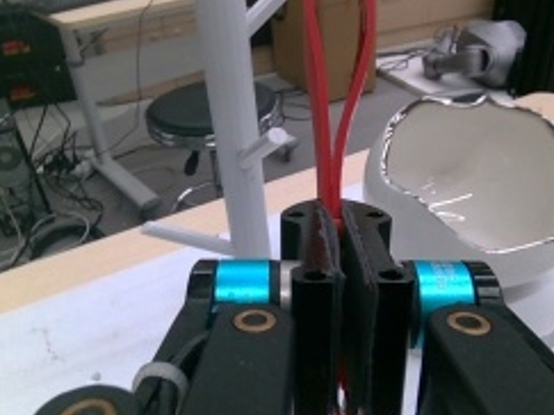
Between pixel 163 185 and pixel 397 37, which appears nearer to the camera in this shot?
pixel 163 185

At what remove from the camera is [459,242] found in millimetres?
265

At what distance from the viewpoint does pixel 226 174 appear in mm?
226

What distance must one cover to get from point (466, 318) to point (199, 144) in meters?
1.036

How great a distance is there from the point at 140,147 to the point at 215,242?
6.136 feet

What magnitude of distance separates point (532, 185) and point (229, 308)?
11.98 inches

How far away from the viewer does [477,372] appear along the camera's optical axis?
0.198ft

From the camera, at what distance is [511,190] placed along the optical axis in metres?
0.331

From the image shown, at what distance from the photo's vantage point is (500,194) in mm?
335

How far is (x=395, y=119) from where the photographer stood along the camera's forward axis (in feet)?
1.028

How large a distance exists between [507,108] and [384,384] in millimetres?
295

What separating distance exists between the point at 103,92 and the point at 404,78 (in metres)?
1.420

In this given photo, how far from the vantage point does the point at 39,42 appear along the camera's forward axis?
7.815ft

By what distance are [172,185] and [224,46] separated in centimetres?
159.9

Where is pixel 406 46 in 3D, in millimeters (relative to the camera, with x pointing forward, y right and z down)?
(2853, 747, -923)

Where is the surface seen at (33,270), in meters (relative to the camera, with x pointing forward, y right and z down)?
(0.413, -0.203, 0.052)

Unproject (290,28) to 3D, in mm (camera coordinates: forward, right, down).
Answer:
(2330, 65, -835)

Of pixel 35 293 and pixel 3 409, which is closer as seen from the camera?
pixel 3 409

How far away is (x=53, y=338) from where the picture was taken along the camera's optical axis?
1.059 feet

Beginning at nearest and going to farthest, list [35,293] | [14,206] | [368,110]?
[35,293] → [14,206] → [368,110]

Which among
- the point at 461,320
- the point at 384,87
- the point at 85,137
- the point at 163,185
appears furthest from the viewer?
the point at 384,87

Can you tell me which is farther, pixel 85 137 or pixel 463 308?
pixel 85 137

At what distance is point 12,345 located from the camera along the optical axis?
32.0 cm
